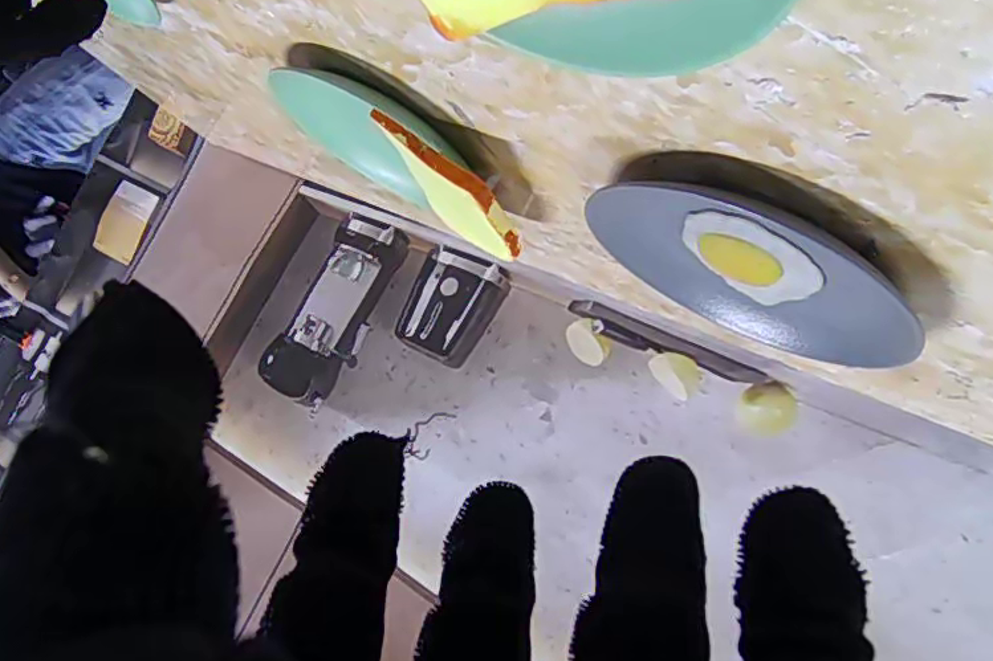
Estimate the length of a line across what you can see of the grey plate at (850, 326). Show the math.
Actual size ≈ 17.2 cm
Edges: (594, 195), (923, 347)
Size in pixels = √((923 − 594)² + (347 − 195)²) = 362 px
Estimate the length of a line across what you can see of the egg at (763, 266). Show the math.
Actual size ≈ 7.7 cm
Edges: (687, 220), (810, 295)
Size in pixels = √((810 − 687)² + (295 − 220)²) = 144 px
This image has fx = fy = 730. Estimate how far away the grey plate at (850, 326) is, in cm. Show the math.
Depth = focal length × actual size ÷ size in pixels = 730 × 17.2 ÷ 362 = 34.7 cm
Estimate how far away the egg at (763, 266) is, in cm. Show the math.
Depth = focal length × actual size ÷ size in pixels = 730 × 7.7 ÷ 144 = 39.0 cm
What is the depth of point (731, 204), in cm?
31.1
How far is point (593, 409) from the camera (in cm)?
65.8
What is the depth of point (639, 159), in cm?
36.1
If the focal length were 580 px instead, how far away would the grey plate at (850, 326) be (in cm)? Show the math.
Depth = focal length × actual size ÷ size in pixels = 580 × 17.2 ÷ 362 = 27.6 cm
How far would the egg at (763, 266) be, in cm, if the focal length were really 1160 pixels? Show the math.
Depth = focal length × actual size ÷ size in pixels = 1160 × 7.7 ÷ 144 = 62.0 cm
